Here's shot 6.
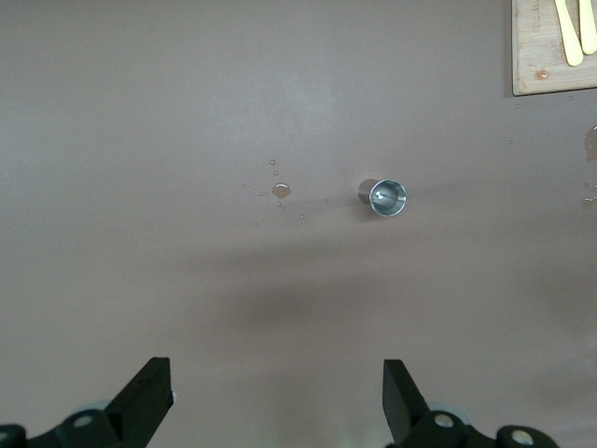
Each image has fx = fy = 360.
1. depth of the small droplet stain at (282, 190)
576 mm.
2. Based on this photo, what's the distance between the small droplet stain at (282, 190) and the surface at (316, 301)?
194 mm.
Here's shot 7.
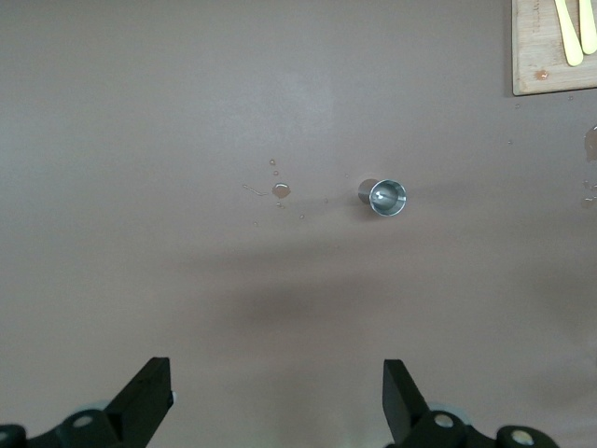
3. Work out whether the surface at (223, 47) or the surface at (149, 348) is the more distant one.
The surface at (149, 348).
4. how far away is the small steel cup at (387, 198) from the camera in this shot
510 mm.
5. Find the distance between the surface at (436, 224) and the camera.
591 mm.
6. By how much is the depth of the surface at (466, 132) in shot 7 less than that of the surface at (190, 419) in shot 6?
87 mm.
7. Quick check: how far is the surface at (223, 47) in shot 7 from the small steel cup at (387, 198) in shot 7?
330 mm.
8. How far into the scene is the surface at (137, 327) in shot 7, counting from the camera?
616 mm.
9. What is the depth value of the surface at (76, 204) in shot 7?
576 mm.
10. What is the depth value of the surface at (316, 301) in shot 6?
613 mm.
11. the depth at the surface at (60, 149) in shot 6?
559 mm.
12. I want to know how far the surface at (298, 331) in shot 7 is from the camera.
622 mm.
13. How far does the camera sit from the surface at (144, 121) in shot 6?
553 mm.
